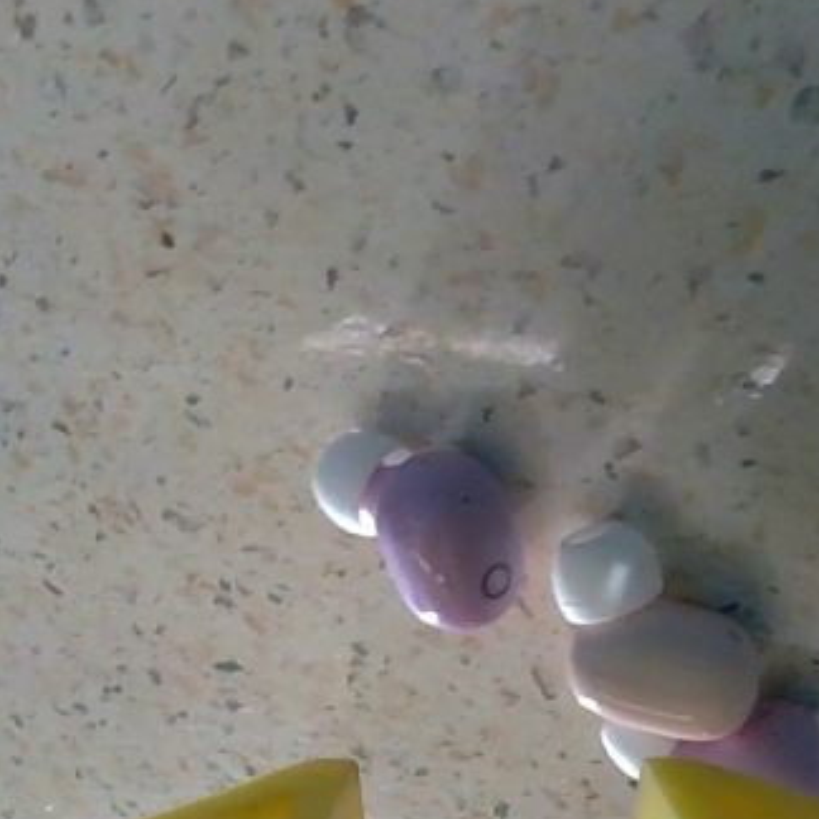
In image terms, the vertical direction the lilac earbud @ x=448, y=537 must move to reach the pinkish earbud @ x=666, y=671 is down.
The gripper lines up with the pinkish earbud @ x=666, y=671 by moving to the right.
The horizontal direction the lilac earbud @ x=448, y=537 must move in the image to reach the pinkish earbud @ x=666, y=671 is right.
